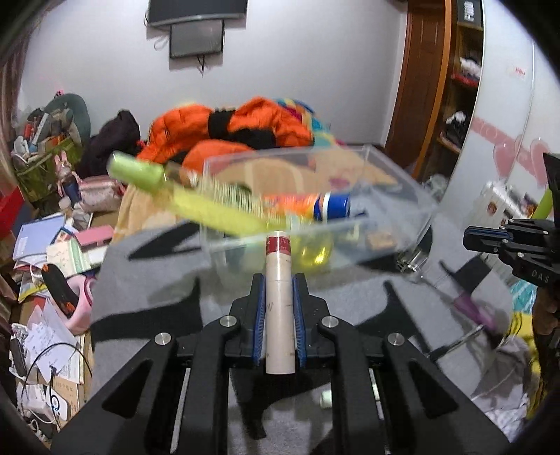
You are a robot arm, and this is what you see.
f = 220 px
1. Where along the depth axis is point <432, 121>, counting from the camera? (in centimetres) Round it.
106cm.
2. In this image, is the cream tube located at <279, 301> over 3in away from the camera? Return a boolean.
True
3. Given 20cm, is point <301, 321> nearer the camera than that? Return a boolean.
True
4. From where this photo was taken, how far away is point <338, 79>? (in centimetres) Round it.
166cm.
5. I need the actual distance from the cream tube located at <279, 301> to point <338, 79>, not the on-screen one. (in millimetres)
2193mm.
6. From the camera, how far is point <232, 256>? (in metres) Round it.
0.17m.
